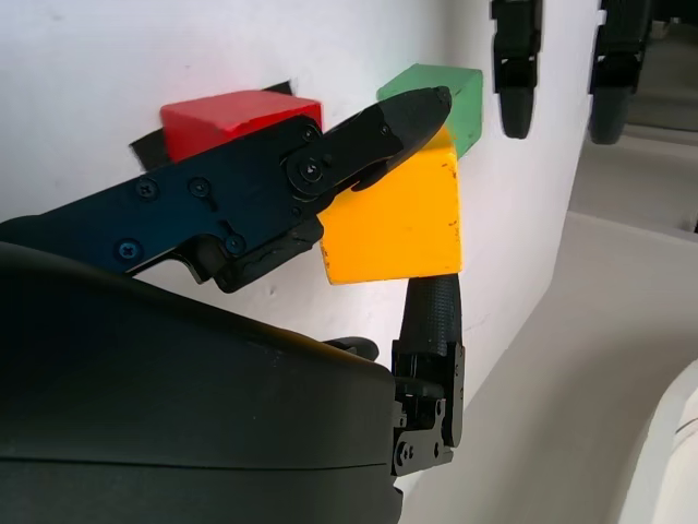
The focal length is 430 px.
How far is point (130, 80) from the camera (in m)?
0.155
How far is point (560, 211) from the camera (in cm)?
83.9
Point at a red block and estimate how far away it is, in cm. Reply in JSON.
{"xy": [235, 115], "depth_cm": 14.8}
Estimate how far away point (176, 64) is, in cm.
16.6
